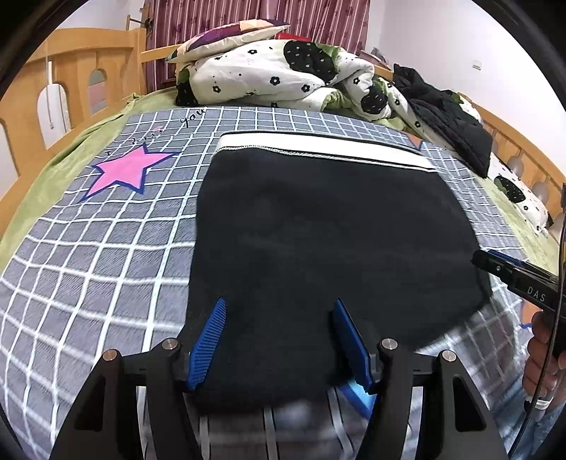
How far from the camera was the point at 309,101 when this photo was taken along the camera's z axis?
511mm

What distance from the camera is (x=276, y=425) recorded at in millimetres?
97

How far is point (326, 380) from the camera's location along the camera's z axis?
4.00 inches

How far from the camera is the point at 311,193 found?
0.633 feet

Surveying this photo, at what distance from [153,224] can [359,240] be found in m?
0.200

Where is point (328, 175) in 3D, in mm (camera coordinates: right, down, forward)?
(51, -72, 211)

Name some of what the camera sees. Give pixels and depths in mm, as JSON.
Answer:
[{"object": "heaped flowered quilt", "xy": [283, 74], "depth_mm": 445}, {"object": "black pants", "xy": [329, 244], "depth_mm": 162}, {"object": "white waistband", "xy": [318, 149], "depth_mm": 236}, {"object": "pink star", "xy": [124, 170], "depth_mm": 268}, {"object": "grid-patterned bed cover", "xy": [106, 255], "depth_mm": 166}]

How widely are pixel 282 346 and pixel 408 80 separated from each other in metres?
1.286

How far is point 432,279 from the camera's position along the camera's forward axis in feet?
0.473

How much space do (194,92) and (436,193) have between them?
0.666 metres

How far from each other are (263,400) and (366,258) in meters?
0.121

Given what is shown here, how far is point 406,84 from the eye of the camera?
745 millimetres

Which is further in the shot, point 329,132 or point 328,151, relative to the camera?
point 329,132

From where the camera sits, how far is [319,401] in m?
0.109

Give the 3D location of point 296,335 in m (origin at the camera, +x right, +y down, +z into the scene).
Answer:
(0.010, 0.050, 0.115)

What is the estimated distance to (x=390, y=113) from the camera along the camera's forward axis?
648 mm

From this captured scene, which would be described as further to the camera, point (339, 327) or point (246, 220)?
point (246, 220)
